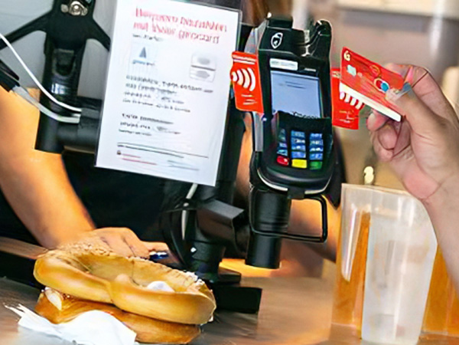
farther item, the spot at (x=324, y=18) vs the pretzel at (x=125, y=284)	the spot at (x=324, y=18)
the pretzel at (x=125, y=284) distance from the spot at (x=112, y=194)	0.30 m
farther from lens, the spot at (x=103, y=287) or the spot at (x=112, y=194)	the spot at (x=112, y=194)
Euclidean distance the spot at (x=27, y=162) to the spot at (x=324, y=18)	0.40 m
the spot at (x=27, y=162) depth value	1.68 m
